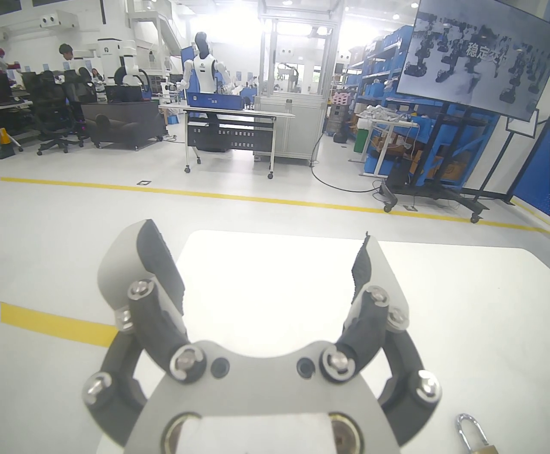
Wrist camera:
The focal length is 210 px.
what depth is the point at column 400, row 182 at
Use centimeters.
244.8 centimeters from the camera.

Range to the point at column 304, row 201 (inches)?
I'd say 90.7 inches.

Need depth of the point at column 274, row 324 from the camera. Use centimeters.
Close to 33.3 centimeters.

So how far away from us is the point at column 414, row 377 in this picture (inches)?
Maybe 2.5 inches.

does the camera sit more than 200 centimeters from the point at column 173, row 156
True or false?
true

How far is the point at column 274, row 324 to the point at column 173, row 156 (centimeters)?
Just about 355.8 centimeters.

